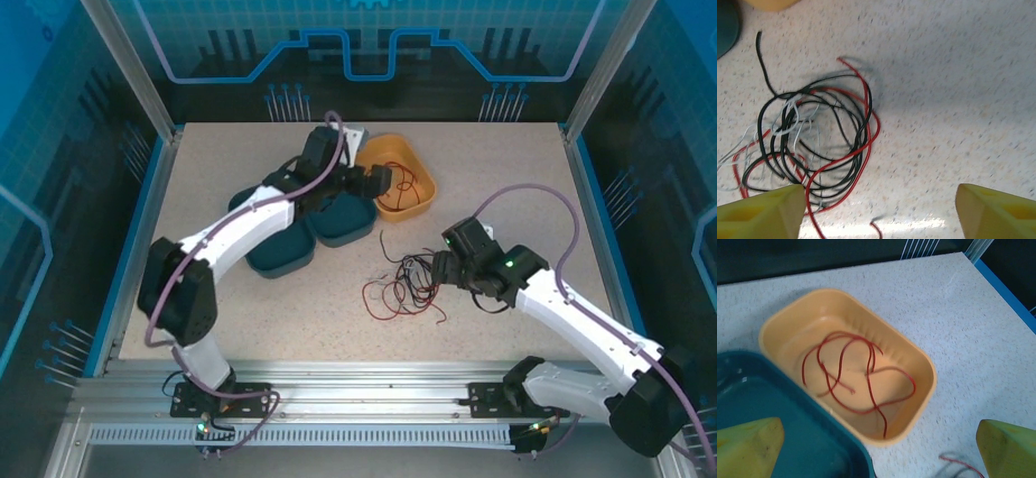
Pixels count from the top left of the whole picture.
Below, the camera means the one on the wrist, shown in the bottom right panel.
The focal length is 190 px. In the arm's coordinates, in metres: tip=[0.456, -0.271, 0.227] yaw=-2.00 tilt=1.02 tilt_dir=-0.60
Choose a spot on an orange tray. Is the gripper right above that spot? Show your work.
Orange tray: pixel (926, 368)
Going straight down, the gripper lands at: (839, 454)
Offset right in the image ≈ 0.117 m
Offset up in the image ≈ 0.121 m
Image right, in the arm's axes = (cos(yaw), sin(yaw)) = (cos(-2.00), sin(-2.00)) = (-0.416, -0.909)
Image up, in the arm's axes = (-sin(yaw), cos(yaw)) = (0.909, -0.416)
Move = offset right × image right + offset up × image up = 0.117 × (-0.416, -0.909) + 0.121 × (0.909, -0.416) = (0.061, -0.157) m
Target = tip + move = (0.456, -0.271) + (0.061, -0.157) = (0.517, -0.428) m
Distance to move = √(0.061² + (-0.157)²) = 0.168 m
Lined up (within 0.02 m)? 0.168 ≥ 0.02, so no
